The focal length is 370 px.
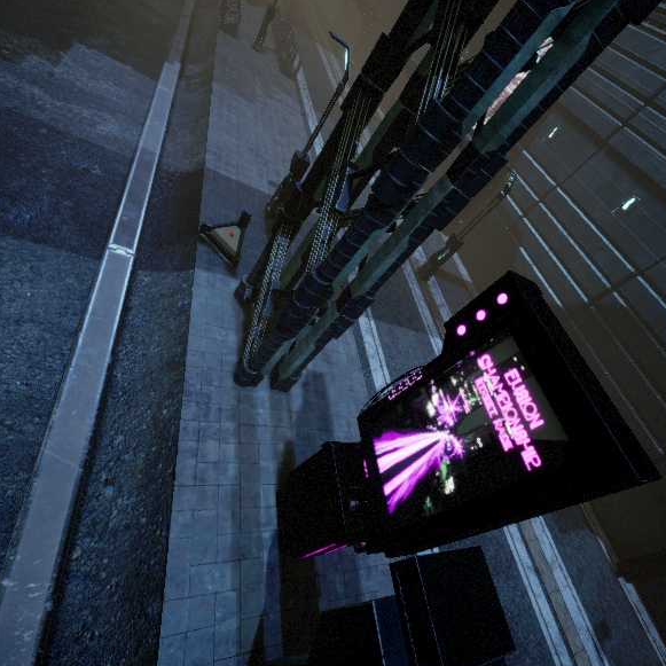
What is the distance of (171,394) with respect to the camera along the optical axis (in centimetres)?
790

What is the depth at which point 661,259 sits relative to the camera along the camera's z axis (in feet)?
43.6

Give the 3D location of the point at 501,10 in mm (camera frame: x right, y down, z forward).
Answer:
(10704, -20445, 22579)

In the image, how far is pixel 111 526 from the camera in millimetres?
6556

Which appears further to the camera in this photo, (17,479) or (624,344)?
(624,344)

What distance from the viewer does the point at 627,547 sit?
12.5m

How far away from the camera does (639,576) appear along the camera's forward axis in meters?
11.7

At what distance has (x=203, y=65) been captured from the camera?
19.1 m

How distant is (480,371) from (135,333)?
8.00 meters

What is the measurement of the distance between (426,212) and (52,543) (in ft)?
24.4

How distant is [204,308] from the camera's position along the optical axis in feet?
30.3

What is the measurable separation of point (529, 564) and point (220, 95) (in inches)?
839

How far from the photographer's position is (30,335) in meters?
7.85

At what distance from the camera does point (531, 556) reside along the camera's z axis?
10358 mm

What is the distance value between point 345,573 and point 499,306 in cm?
621

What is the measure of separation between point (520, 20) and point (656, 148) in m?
15.7

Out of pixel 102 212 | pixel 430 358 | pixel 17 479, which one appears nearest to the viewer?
pixel 17 479

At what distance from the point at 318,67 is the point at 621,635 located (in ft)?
122

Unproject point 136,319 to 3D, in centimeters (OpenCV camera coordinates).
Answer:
(-482, -34, 920)

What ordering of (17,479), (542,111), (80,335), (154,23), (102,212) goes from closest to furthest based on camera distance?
1. (542,111)
2. (17,479)
3. (80,335)
4. (102,212)
5. (154,23)

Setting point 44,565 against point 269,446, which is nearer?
point 44,565

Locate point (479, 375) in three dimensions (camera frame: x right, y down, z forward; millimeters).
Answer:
(1722, 496, 4251)

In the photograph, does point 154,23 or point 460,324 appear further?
point 154,23
